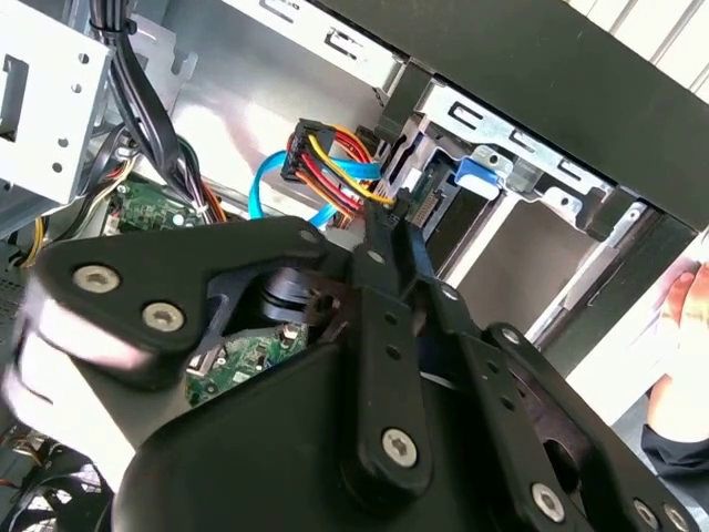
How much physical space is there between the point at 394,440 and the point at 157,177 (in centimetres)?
30.3

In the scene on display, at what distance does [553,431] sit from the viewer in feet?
0.321

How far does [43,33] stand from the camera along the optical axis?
13.9 centimetres

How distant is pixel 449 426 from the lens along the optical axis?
83 mm

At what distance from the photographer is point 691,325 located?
0.362 metres

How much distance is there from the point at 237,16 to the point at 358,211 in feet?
0.657

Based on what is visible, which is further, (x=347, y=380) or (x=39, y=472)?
(x=39, y=472)

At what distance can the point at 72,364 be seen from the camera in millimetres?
64

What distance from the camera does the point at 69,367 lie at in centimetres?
6.5

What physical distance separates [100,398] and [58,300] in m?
0.015

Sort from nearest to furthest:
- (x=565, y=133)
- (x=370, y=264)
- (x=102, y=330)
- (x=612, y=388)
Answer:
(x=102, y=330), (x=370, y=264), (x=565, y=133), (x=612, y=388)

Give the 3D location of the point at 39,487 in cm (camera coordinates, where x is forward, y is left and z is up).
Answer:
(33.1, 23.9, -17.1)

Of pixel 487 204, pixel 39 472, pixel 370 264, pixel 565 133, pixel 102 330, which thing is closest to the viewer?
pixel 102 330

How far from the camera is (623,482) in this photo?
0.268 ft

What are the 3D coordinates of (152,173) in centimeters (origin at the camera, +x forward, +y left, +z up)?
(31.4, 14.5, 6.5)

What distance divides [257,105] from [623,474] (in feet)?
0.961

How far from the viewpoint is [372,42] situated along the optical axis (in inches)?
5.40

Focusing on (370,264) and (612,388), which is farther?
(612,388)

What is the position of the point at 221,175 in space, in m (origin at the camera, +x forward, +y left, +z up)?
(0.326, 0.098, 0.065)

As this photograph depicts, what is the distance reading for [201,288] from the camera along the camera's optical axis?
0.258 ft

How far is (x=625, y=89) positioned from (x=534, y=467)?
13.0cm

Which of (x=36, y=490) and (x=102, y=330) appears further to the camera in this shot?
(x=36, y=490)

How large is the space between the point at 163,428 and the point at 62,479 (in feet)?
1.221
